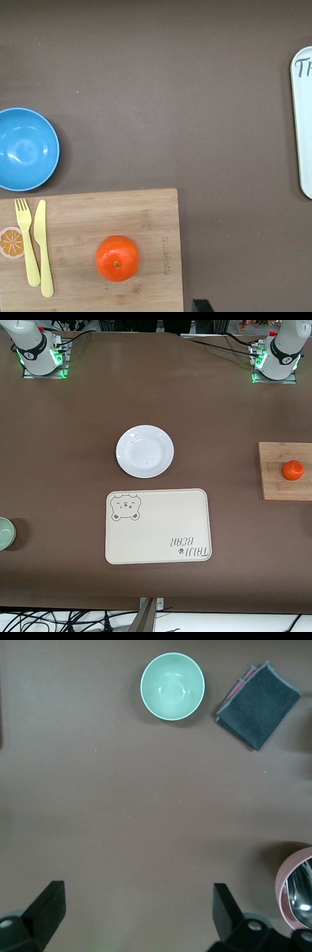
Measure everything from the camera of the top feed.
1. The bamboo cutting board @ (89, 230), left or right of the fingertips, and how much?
1.5 inches to the left
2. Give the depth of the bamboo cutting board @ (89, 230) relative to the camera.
about 22.5 inches
